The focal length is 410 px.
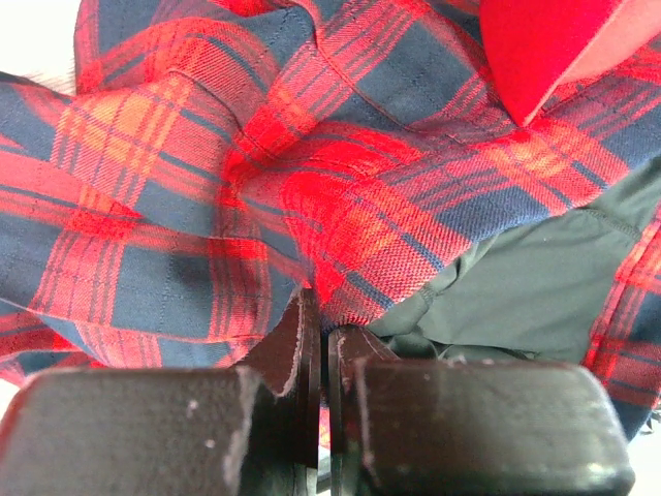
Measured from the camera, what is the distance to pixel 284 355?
0.277 ft

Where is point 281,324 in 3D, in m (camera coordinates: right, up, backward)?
(-0.013, -0.019, -0.105)

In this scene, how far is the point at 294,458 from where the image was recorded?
0.062 metres

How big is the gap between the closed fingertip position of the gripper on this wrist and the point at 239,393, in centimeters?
11.7

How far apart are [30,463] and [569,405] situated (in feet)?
0.137

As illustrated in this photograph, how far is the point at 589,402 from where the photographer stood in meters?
0.033

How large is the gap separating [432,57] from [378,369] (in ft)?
0.519

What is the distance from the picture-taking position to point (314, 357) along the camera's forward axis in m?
0.085

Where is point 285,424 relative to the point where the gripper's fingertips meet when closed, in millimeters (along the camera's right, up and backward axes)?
(-2, -3, 100)

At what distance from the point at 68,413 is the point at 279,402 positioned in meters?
0.020

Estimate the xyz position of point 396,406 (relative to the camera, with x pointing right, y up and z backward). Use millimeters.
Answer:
(5, -12, -32)

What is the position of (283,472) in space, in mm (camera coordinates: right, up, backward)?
(-7, -30, -55)

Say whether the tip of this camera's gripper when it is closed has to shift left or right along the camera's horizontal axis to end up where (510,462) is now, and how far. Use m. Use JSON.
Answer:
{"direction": "right", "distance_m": 0.017}

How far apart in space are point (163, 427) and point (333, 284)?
9.4cm

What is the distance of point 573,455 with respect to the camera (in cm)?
3.0

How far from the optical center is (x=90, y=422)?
31mm

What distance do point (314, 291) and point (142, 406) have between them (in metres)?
0.103

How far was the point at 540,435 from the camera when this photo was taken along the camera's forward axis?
31 millimetres

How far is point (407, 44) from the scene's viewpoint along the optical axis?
16.3 cm

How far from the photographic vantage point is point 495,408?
32 mm
